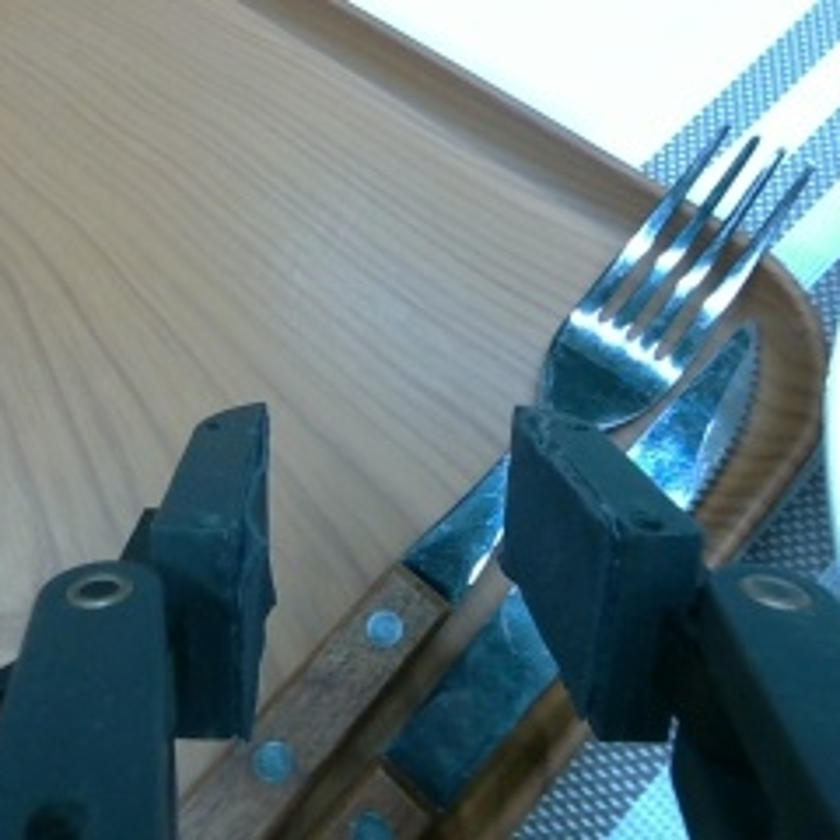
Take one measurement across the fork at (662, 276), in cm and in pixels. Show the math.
Real size: about 2.3 cm
Edges: (624, 245), (716, 320)
Size in pixels = sqrt((716 - 624)^2 + (320 - 245)^2) = 119 px
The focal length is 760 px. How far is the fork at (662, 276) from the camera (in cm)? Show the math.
Depth = focal length * real size / size in pixels = 760 * 2.3 / 119 = 14.7 cm
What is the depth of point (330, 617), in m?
0.136
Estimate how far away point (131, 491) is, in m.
0.149
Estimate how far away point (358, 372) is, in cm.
15.5
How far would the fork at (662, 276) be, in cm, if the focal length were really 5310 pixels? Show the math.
Depth = focal length * real size / size in pixels = 5310 * 2.3 / 119 = 102.6 cm
